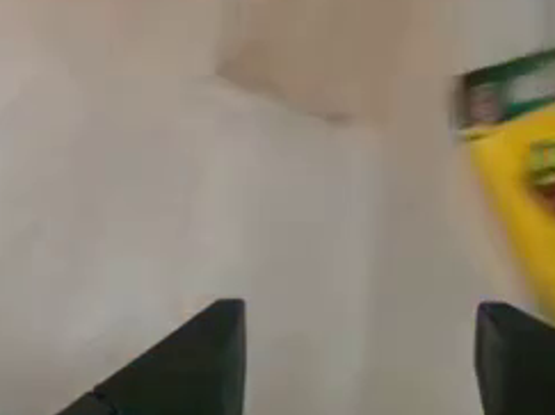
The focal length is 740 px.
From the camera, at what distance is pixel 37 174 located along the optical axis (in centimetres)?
14.3

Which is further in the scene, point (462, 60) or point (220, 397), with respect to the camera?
point (462, 60)

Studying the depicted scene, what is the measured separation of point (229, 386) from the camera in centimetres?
9.1

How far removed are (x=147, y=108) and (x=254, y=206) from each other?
0.031m

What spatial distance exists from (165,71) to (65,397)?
69mm

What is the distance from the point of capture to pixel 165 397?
74 mm

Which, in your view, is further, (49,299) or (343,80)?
(343,80)

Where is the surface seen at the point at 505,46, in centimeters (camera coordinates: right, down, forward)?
(6.3, -4.4, 20.1)

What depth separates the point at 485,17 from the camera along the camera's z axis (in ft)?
0.657

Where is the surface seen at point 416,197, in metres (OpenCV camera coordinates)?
(0.034, -0.002, 0.178)

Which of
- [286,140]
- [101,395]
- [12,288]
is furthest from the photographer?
[286,140]

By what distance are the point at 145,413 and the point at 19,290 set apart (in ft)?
0.245

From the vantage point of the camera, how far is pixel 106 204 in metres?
0.147

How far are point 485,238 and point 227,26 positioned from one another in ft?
0.266

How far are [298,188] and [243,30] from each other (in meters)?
0.038

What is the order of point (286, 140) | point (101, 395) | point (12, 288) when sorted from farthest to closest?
point (286, 140) > point (12, 288) > point (101, 395)

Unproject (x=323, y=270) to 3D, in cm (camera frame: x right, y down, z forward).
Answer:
(1.0, 1.4, 16.3)

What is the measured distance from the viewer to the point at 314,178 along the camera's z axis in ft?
0.549

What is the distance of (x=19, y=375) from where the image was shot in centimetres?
13.4

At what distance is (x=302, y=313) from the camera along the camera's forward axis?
0.159 m

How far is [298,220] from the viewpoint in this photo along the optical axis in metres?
0.163

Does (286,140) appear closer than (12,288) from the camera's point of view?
No

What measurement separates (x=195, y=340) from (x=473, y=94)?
127 mm
